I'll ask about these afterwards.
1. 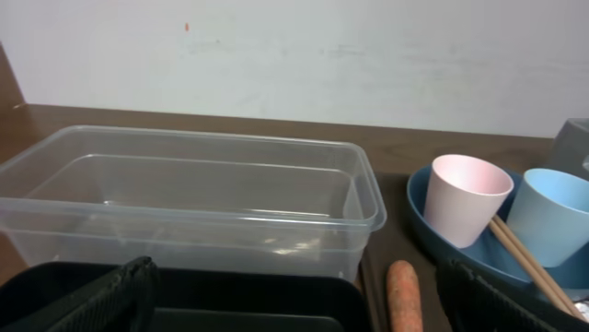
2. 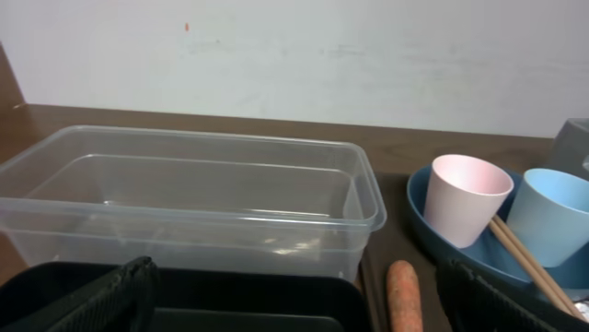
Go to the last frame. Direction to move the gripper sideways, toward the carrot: right.
